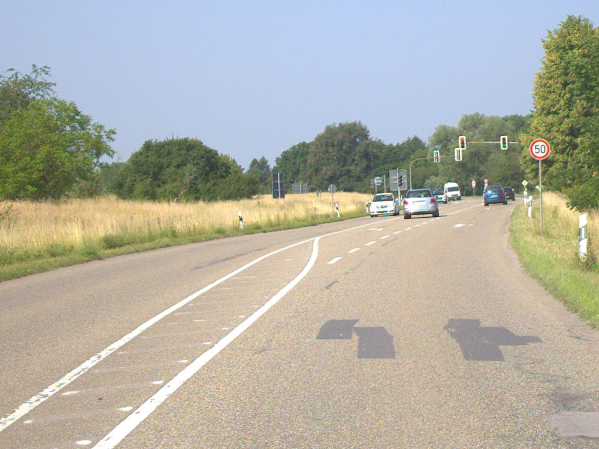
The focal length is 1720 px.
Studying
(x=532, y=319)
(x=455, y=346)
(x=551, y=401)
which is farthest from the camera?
(x=532, y=319)

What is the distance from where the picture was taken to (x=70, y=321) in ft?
66.5

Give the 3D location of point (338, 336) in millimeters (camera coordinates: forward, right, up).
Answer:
(17832, 404, -1154)

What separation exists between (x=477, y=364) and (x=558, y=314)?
5970 millimetres

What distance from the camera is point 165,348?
16446 mm

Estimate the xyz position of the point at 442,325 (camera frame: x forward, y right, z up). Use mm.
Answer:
(19059, 1583, -1115)

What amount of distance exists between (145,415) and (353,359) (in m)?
4.07

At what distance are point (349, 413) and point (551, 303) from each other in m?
11.2

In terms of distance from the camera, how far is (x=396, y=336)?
58.0 feet

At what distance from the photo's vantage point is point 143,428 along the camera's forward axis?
11047 millimetres

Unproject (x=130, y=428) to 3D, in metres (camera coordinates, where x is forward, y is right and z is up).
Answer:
(10.95, -1.07, -1.28)

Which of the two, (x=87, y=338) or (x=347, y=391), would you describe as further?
(x=87, y=338)

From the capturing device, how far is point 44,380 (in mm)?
13858

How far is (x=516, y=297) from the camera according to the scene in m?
24.0

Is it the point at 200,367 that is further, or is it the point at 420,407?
the point at 200,367

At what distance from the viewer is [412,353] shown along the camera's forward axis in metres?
15.9

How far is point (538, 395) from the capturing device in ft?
42.4

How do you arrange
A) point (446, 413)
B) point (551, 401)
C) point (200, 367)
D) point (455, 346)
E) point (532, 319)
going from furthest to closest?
point (532, 319), point (455, 346), point (200, 367), point (551, 401), point (446, 413)

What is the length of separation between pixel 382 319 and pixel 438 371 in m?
5.47

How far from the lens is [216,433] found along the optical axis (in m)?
10.8

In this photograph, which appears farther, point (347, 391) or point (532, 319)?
point (532, 319)

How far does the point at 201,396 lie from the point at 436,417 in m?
1.97

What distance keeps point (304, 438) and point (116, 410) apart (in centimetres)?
187
